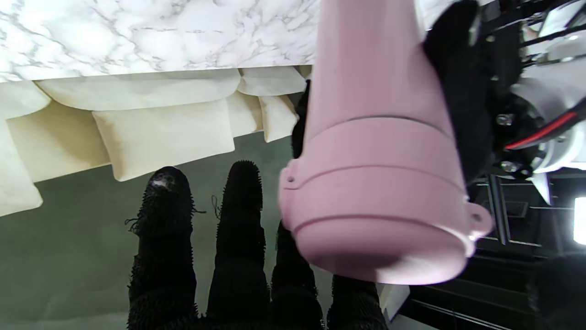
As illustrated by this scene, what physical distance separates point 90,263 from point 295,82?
2.583 ft

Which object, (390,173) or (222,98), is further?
(222,98)

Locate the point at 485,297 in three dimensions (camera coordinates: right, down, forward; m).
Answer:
(1.989, 1.287, 2.466)

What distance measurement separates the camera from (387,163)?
8.8 centimetres

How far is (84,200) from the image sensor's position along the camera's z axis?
1.544 ft

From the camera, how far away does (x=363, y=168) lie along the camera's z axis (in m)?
0.089

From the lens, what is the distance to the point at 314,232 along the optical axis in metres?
0.093

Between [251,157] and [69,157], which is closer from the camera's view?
[69,157]

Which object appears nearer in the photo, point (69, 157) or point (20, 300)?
point (20, 300)

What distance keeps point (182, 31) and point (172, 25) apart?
23 millimetres

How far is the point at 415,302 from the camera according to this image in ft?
9.061

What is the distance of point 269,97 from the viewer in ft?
2.705

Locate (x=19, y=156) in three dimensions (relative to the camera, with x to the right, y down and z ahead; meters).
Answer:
(-0.445, -0.021, 0.408)

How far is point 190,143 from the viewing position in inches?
25.08

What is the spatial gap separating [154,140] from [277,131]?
390 millimetres

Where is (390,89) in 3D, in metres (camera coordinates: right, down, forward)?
(0.042, -0.032, 0.100)

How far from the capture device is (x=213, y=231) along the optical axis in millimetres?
671

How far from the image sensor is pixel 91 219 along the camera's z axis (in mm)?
474

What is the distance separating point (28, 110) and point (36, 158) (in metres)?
0.081

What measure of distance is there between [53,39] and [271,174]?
629mm

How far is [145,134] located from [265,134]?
360 mm

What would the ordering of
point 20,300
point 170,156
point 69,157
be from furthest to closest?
point 170,156
point 69,157
point 20,300

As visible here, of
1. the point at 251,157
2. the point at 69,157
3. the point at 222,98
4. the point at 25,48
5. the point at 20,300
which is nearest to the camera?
the point at 25,48
